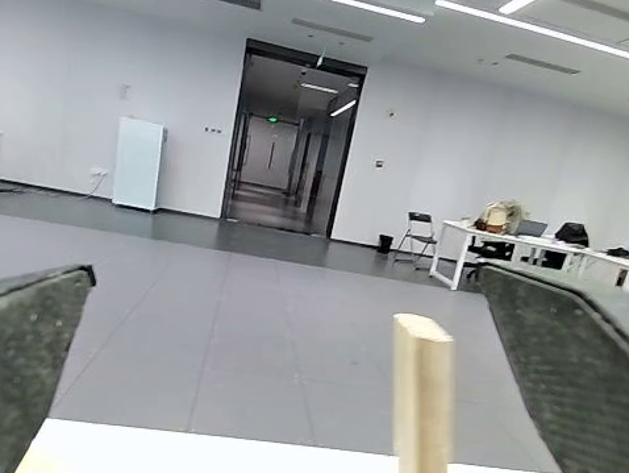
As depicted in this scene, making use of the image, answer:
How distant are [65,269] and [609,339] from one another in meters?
0.101

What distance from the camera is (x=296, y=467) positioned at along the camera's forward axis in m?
0.404

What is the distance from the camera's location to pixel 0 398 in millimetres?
64

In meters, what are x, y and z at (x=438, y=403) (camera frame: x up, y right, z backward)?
(-0.084, 0.063, -0.196)

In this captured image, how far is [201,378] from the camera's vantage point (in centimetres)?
172.9

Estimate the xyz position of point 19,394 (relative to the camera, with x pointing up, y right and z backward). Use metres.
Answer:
(-0.028, -0.053, -0.069)

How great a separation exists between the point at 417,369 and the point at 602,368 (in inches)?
5.68

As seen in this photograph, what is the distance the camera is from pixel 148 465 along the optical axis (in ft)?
1.199

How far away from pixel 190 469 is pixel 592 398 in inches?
15.94

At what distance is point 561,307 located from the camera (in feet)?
0.221

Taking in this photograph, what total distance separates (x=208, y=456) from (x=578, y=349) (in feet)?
1.368

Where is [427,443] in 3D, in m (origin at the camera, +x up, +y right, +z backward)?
(-0.106, 0.058, -0.198)

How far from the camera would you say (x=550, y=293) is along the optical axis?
0.070 metres

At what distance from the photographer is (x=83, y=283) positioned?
9.1 cm

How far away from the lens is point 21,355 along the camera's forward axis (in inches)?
2.75

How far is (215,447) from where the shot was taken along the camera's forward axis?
1.339 feet

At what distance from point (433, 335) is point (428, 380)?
22 mm
